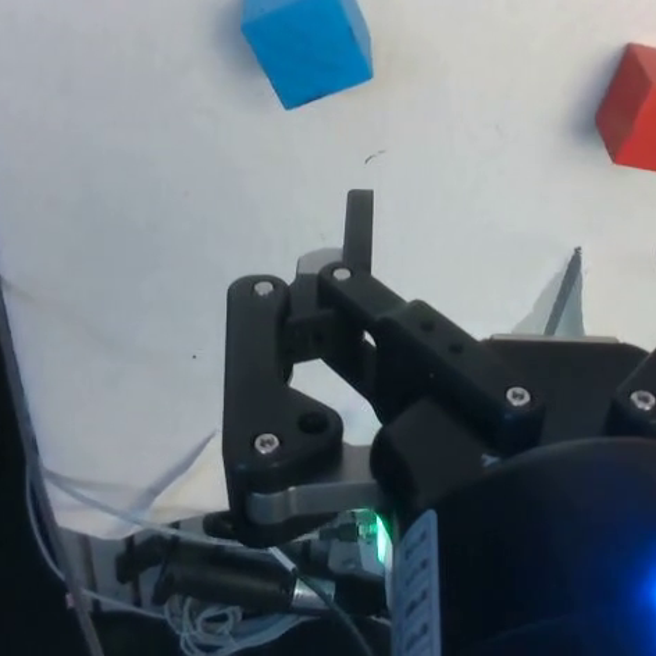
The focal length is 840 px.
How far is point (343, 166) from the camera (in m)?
0.518
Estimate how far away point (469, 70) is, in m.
0.479
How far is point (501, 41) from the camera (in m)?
0.468
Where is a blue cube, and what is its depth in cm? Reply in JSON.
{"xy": [306, 34], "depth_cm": 40.5}
